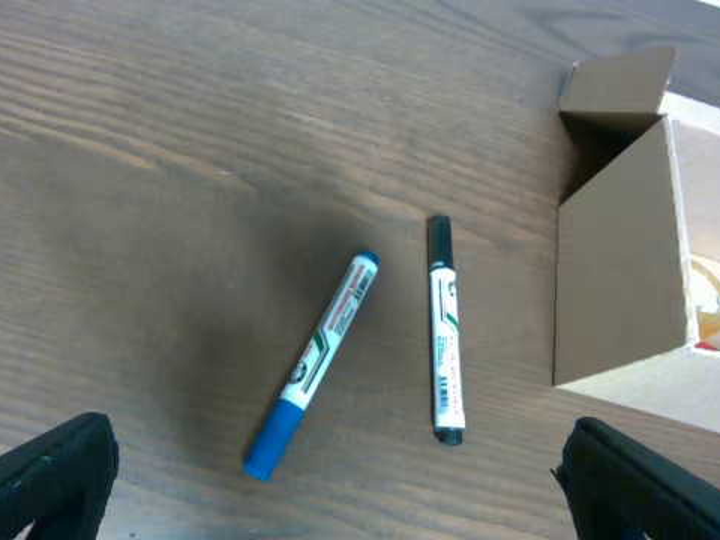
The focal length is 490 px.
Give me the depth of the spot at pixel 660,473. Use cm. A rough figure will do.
From where the picture was taken, the spot at pixel 660,473 is about 7 centimeters away.

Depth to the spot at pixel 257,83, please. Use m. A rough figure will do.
The depth of the spot at pixel 257,83 is 0.34 meters.

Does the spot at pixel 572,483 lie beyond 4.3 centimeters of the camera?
Yes

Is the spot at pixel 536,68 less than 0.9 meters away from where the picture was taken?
Yes

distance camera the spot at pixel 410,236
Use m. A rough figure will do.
The camera sees the spot at pixel 410,236 at a depth of 0.32 meters.

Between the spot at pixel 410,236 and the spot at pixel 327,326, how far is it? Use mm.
The direct distance between the spot at pixel 327,326 and the spot at pixel 410,236 works out to 91 millimeters.

